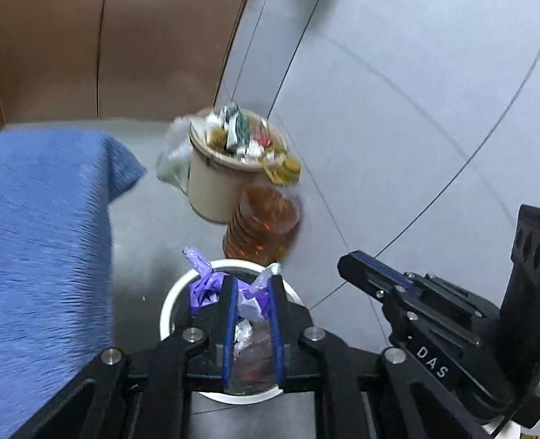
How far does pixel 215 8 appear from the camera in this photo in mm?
624

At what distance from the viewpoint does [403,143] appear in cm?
39.2

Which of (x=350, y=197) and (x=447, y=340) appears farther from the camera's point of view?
(x=350, y=197)

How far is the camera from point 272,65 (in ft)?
2.268

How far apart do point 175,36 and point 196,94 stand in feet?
0.798

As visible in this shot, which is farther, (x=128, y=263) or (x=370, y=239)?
(x=128, y=263)

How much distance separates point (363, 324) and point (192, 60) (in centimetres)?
91.0

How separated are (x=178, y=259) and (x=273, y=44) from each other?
0.666 m

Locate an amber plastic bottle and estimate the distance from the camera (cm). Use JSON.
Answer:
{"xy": [261, 225], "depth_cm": 61.3}

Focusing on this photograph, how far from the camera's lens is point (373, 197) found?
0.464 m

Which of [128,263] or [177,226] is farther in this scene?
[177,226]

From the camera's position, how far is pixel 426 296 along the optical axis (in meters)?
0.163

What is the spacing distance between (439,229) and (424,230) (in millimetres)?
29

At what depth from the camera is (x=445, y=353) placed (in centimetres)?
9.2

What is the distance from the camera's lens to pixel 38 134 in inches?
8.83

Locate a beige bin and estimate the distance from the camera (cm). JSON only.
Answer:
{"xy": [212, 190], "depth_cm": 71.2}

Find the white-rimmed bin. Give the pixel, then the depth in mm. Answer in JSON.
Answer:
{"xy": [173, 303], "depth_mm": 372}

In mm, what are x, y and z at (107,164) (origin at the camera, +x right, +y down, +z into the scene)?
(-193, -66, 270)

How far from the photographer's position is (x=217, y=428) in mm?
463

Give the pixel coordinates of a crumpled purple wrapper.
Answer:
(207, 288)

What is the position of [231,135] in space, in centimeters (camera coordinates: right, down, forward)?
(-10.2, -22.6, 68.2)
